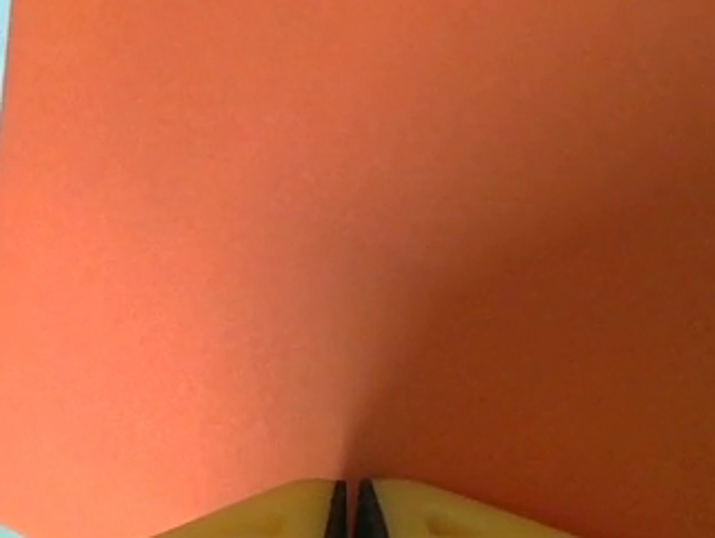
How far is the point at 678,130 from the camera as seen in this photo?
0.067m

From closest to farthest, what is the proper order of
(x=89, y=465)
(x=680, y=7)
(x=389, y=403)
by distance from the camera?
1. (x=680, y=7)
2. (x=389, y=403)
3. (x=89, y=465)

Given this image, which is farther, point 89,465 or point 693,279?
point 89,465

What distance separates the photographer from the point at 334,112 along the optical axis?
0.080m

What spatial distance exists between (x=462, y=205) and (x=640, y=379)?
0.83 inches

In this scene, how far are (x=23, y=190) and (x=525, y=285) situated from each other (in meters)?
0.060

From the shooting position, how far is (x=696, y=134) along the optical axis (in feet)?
0.218

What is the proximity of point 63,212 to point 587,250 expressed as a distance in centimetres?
5.9

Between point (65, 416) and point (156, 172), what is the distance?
3.7cm

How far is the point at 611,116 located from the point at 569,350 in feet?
0.068

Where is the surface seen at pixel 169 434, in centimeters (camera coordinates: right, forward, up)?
(-2.1, 10.2, -1.9)

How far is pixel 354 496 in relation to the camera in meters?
0.093

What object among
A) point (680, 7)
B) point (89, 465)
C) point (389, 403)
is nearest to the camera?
point (680, 7)

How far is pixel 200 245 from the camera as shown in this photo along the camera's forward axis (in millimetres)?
92

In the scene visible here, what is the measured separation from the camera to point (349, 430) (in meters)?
0.090

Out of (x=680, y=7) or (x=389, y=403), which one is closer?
(x=680, y=7)

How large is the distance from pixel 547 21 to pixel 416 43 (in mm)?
12

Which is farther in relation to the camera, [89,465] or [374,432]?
[89,465]

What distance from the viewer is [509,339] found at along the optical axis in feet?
0.260

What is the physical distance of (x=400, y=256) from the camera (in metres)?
0.082

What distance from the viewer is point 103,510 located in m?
0.111

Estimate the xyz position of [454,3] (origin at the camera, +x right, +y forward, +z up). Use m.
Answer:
(0.008, 0.072, 0.022)

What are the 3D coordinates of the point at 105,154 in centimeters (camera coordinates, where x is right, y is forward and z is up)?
(-2.7, 9.4, 1.2)
